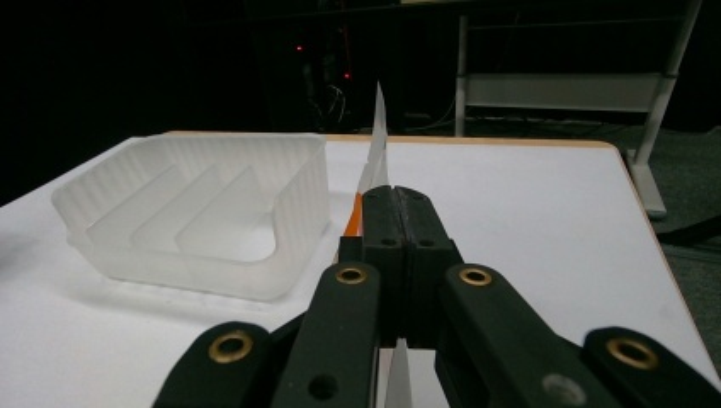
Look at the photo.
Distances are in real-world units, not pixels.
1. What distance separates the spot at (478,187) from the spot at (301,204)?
209 mm.
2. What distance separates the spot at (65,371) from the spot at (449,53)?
1982 mm.
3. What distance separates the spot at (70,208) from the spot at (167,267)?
122 mm.
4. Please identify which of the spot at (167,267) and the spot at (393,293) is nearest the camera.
The spot at (393,293).
